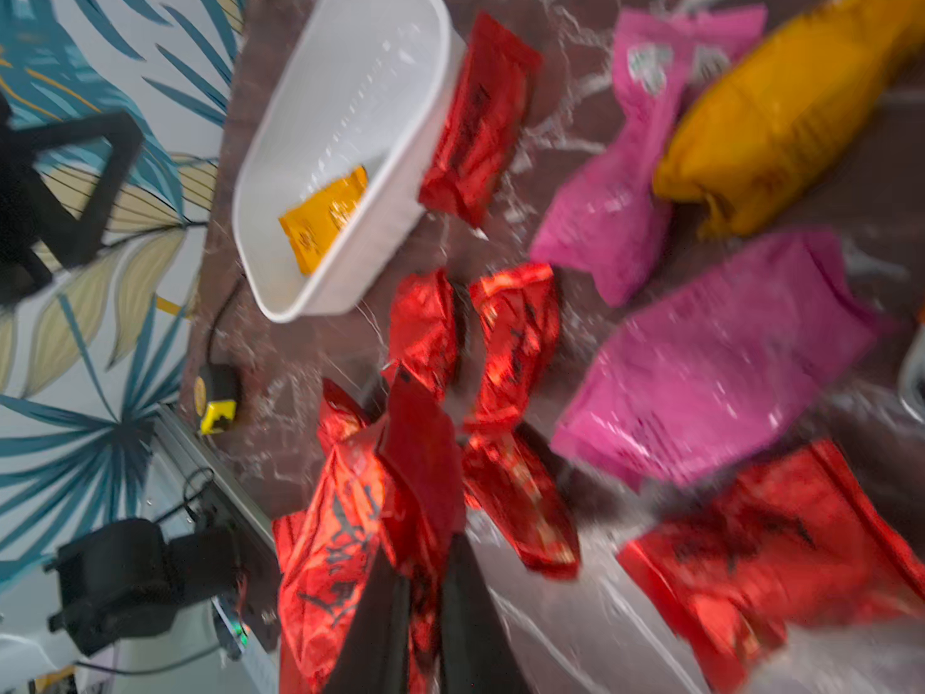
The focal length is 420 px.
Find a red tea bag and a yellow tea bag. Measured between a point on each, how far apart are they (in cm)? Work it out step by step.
Red tea bag: at (500, 66), depth ≈ 25.5 cm
Yellow tea bag: at (771, 126), depth ≈ 14.7 cm
Gap across the image ≈ 10.8 cm
Depth gap = 25.5 - 14.7 = 10.8 cm
Distance = sqrt(gap across the image^2 + depth gap^2) = sqrt(10.8^2 + 10.8^2) = 15.3 cm
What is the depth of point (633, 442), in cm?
18.0
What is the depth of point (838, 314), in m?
0.145
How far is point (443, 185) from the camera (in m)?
0.263
